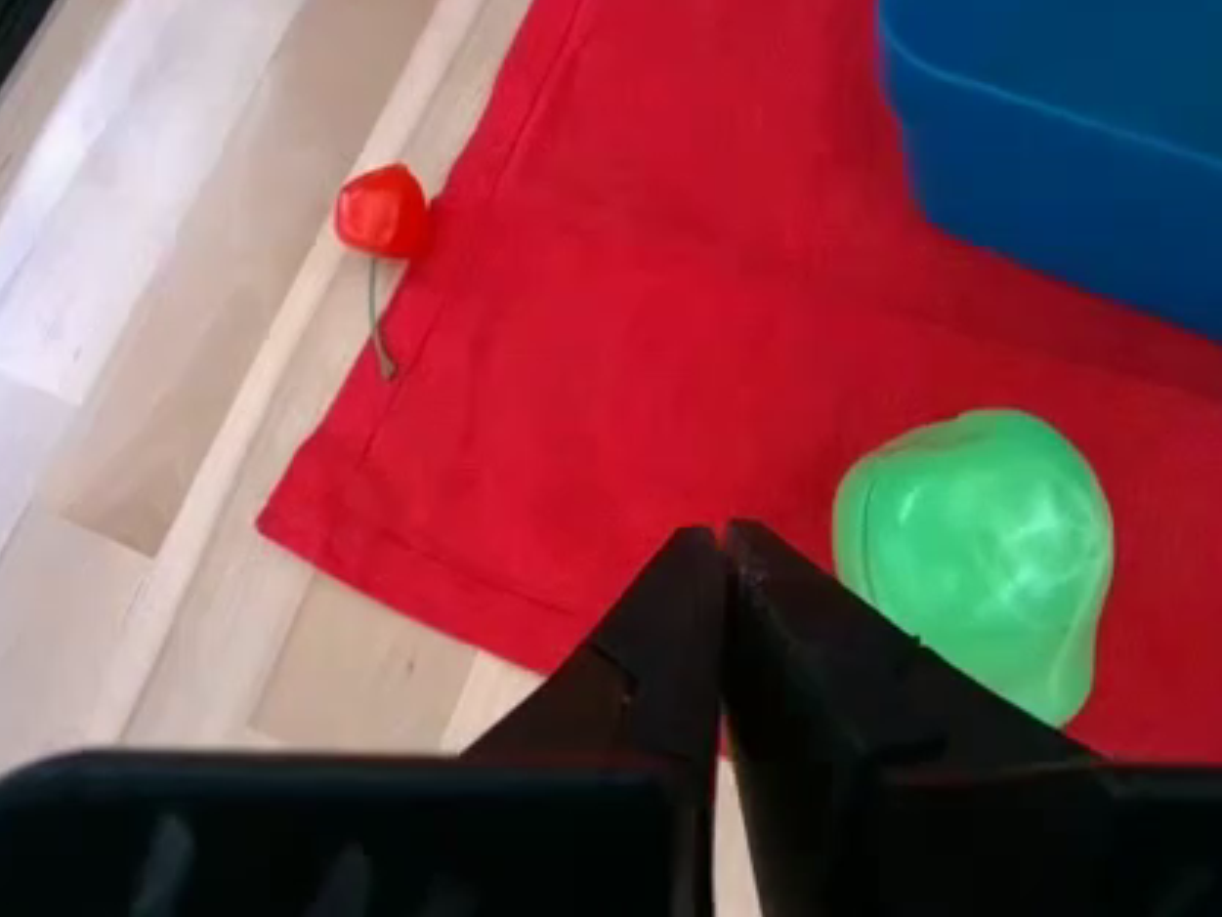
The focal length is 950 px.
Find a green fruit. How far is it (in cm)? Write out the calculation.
Location: (986, 552)
Opposite edges: (871, 453), (1100, 615)
Size in the image = √((1100 − 871)² + (615 − 453)²) = 281 px
Real size ≈ 4.8 cm
Distance from the camera = focal length × real size ÷ size in the image = 950 × 4.8 ÷ 281 = 16.2 cm
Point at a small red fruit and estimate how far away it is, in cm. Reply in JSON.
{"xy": [379, 212], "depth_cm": 24.0}
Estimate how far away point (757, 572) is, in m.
0.089
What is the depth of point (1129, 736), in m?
0.181
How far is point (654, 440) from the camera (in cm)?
22.1
